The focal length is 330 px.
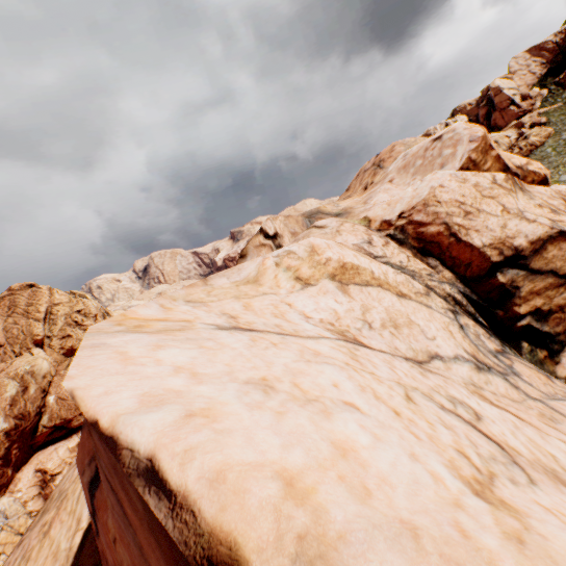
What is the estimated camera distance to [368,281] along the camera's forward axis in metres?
9.61

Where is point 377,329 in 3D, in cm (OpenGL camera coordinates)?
(226, -112, -787)

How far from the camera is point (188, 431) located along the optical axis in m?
2.59

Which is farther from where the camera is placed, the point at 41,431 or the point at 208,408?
the point at 41,431

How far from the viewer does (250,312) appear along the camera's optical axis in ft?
22.6

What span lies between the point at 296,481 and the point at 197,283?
5851mm

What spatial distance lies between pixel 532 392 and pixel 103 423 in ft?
33.0

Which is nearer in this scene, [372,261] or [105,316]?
[372,261]

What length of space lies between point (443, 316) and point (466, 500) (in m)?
8.61

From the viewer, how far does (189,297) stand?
6.89 metres

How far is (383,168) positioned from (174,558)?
24.4 m

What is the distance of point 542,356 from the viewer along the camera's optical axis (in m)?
12.2

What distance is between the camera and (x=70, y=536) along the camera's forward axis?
936 cm

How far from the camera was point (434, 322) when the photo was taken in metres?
9.86

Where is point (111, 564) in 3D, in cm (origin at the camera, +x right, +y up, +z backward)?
(-238, -393, -462)

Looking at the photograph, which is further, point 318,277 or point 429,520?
point 318,277

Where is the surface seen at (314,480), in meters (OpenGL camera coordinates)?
(0.23, -1.41, -2.33)

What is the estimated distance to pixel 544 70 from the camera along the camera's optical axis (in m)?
67.7

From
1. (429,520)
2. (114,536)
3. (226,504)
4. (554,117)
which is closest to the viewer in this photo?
(226,504)

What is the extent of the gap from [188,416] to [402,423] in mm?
2511

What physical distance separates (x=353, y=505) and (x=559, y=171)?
215 ft

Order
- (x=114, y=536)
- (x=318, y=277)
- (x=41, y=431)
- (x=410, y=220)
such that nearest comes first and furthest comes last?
(x=114, y=536), (x=318, y=277), (x=410, y=220), (x=41, y=431)

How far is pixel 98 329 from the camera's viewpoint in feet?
15.0
